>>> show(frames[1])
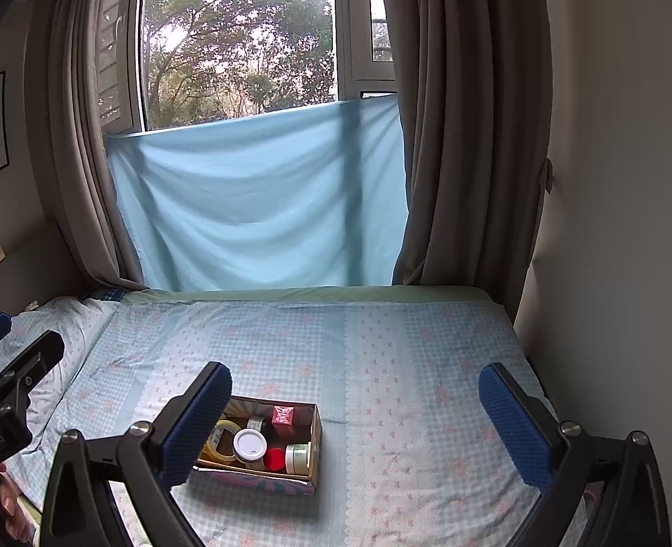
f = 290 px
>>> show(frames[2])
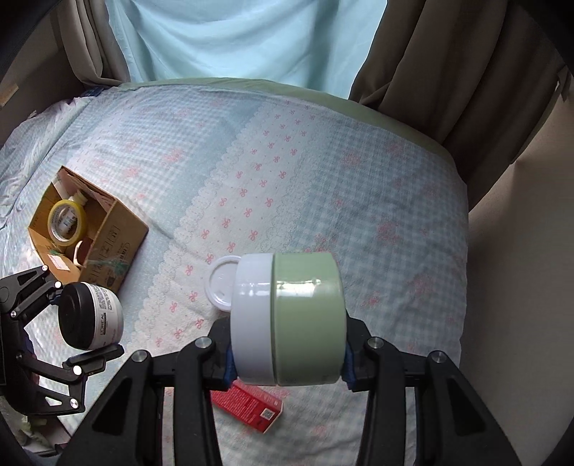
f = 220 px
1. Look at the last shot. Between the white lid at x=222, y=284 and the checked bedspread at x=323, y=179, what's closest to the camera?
It looks like the white lid is nearer.
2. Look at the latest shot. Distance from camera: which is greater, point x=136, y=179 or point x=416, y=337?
Point x=136, y=179, it's more distant.
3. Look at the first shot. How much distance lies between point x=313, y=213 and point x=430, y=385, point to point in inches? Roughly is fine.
It comes to 29 in.
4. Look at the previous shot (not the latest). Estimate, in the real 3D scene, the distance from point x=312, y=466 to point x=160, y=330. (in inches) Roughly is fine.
roughly 29 in
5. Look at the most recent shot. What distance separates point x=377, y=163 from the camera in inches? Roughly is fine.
Point x=377, y=163 sits about 15 in away.
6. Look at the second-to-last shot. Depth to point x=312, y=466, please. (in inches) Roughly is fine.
About 18 in.
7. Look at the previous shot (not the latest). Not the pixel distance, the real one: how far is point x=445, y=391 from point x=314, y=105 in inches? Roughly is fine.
I get 39 in.
